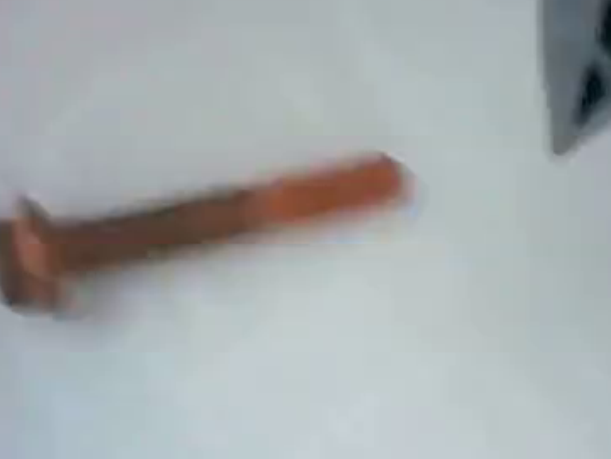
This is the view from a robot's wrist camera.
the depth at point (554, 236)? No need to be exact.

11 inches.

depth of point (517, 302)
No need to be exact.

11 inches.

How far back from the lens is point (412, 292)? No need to be exact.

12 inches.

Estimate how far from the lens point (447, 407) is. No need to be exact.

11 inches.

